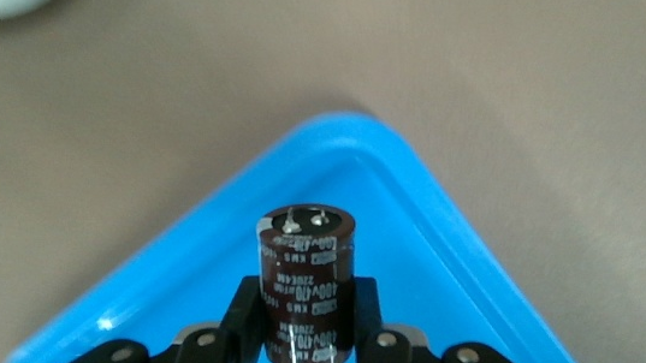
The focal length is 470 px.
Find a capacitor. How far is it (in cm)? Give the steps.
Pixel: (307, 238)
Endpoints: (261, 290), (354, 290)
Size in the image = 354 − 261 = 93 px
Physical size ≈ 2.8 cm
Distance from the camera = focal length × physical size ÷ size in the image = 470 × 2.8 ÷ 93 = 14.2 cm
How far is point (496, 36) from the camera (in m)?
0.220
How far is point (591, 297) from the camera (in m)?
0.228
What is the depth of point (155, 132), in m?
0.249
